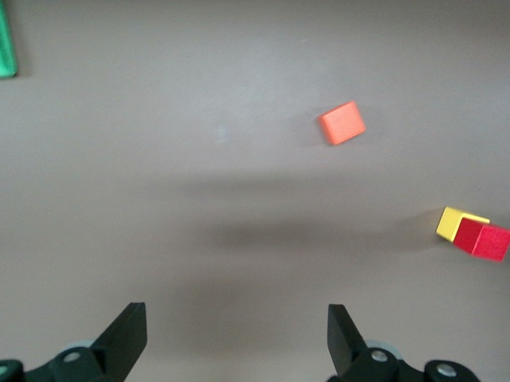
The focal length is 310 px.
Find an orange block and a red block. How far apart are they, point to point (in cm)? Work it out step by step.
Orange block: pixel (343, 123), depth ≈ 47.0 cm
Red block: pixel (486, 242), depth ≈ 44.4 cm
Difference across the image ≈ 26.9 cm
Depth difference = 47.0 − 44.4 = 2.6 cm
Distance = √(difference across the image² + depth difference²) = √(26.9² + 2.6²) = 27.0 cm
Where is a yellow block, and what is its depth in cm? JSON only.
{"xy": [447, 230], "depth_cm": 51.8}
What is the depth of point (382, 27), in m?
0.474
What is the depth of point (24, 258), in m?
0.556
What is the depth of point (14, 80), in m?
0.492
